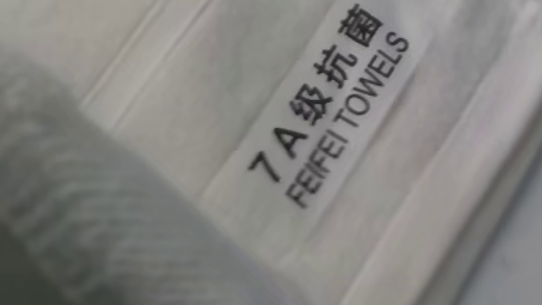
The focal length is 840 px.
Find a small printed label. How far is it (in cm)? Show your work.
Pixel: (302, 146)
Opposite edges: (253, 221), (398, 5)
Apparent size = sqrt((398 - 253)**2 + (221 - 5)**2) = 260 px
Physical size ~ 8.0 cm
Depth = focal length * physical size / apparent size = 840 * 8.0 / 260 = 25.8 cm
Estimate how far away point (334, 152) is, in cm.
24.3
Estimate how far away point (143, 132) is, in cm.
23.8
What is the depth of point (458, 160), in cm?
24.9
